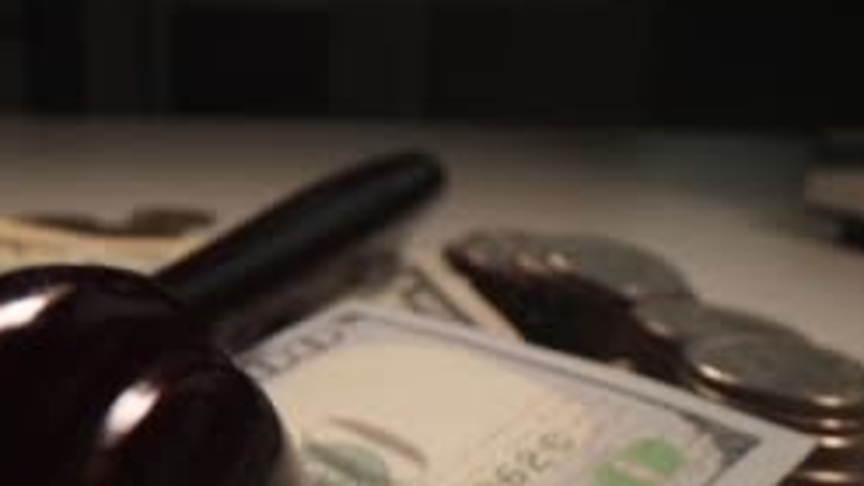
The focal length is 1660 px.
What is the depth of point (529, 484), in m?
0.18
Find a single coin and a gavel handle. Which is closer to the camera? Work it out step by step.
Single coin: at (792, 375), depth ≈ 19.0 cm
Gavel handle: at (299, 246), depth ≈ 24.0 cm
Comparison: 19.0 < 24.0
Answer: single coin
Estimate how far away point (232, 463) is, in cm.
10.6
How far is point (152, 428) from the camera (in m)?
0.10
